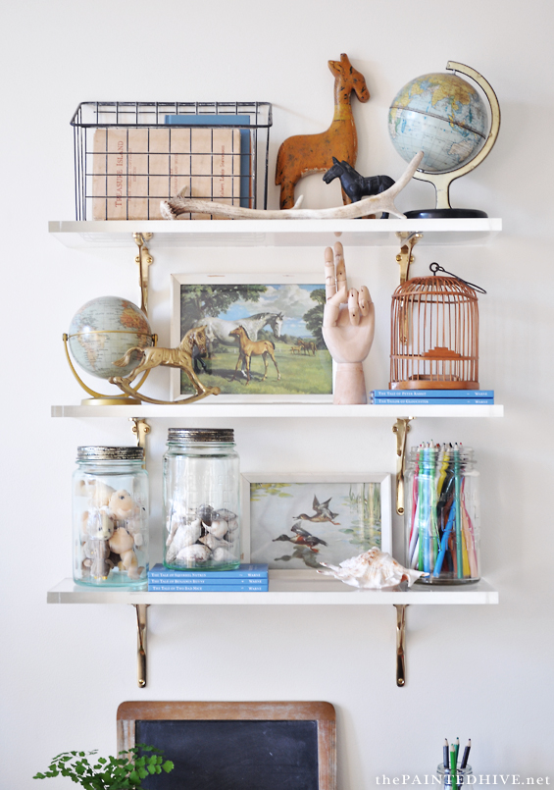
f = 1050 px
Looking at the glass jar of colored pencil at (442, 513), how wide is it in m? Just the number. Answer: 0.09
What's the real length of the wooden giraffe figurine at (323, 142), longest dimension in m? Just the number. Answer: 0.20
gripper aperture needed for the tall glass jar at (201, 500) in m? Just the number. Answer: 0.09
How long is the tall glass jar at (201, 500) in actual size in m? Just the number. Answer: 0.17
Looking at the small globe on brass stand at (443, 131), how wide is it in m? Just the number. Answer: 0.13
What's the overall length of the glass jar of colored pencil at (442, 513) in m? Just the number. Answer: 0.17
